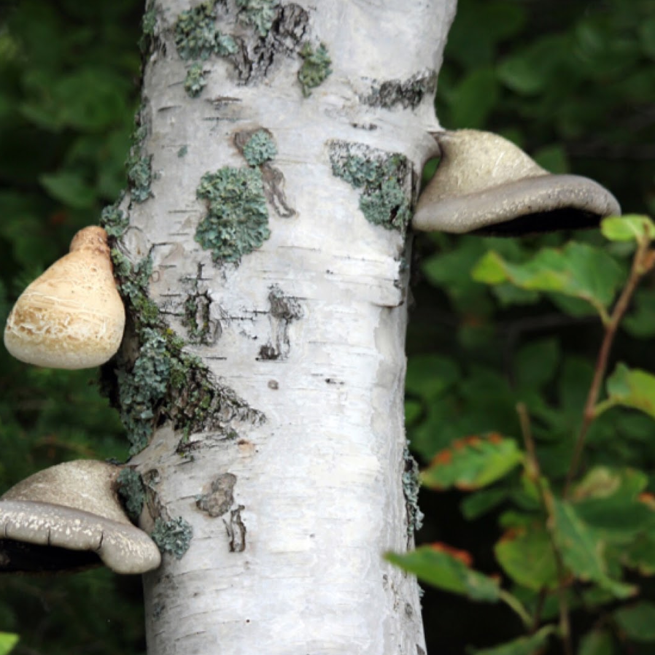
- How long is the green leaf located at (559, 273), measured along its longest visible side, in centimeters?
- 7.7 cm
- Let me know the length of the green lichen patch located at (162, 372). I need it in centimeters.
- 11.2 cm
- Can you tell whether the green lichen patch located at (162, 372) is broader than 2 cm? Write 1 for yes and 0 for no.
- 1
